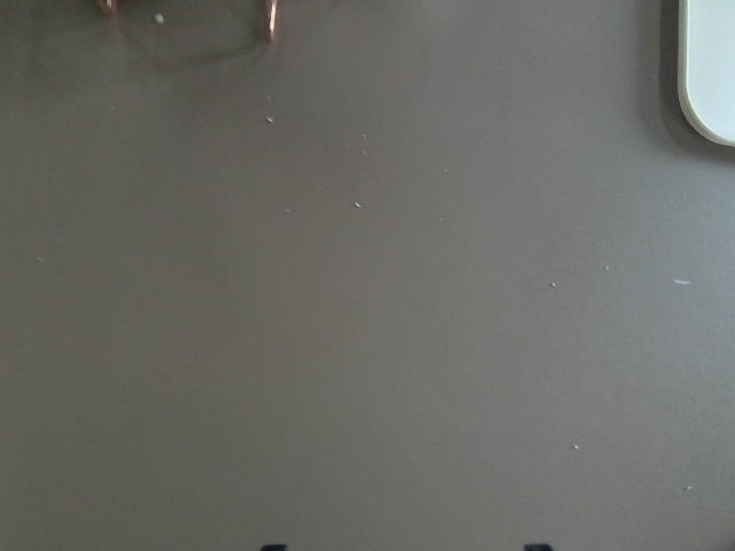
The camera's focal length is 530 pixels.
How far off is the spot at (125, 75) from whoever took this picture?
29.6 centimetres

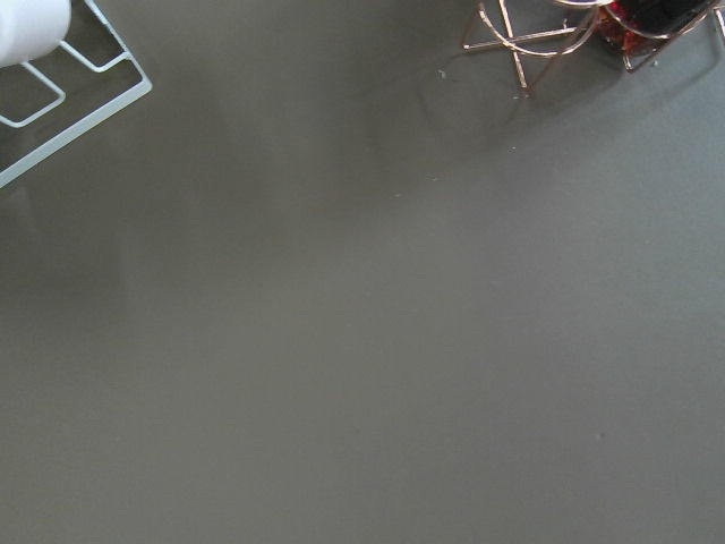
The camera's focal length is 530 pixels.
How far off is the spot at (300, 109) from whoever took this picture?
40.6 centimetres

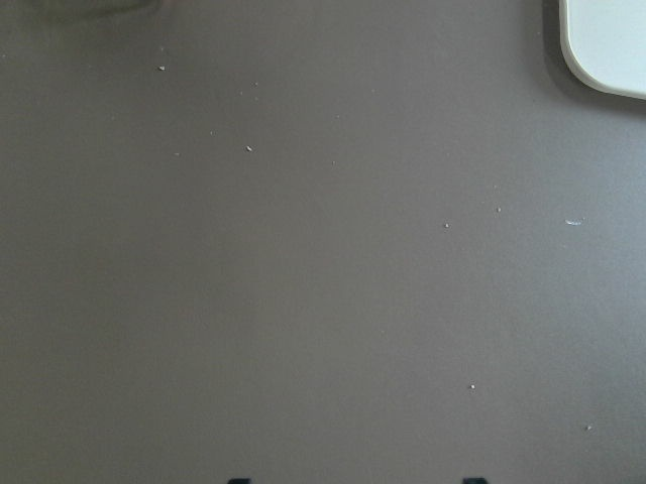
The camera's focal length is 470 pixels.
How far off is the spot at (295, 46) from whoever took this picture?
29.2 centimetres

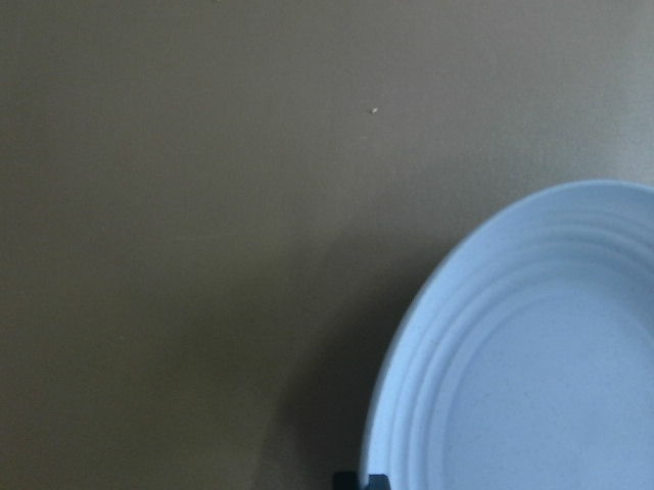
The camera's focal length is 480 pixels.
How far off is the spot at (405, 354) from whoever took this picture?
17.1 centimetres

